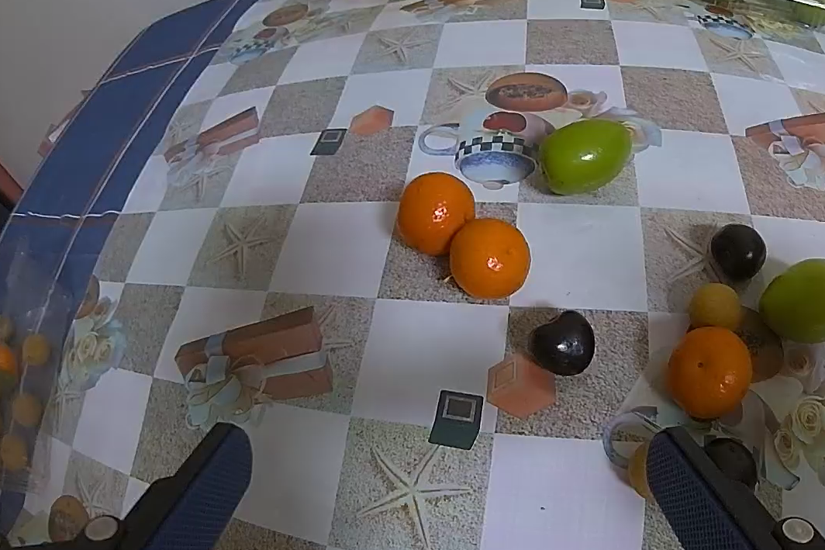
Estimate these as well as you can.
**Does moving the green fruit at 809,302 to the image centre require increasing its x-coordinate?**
no

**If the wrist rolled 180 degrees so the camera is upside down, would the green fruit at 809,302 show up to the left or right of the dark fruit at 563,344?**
left

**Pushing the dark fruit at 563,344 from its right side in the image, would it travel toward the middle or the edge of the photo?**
the middle

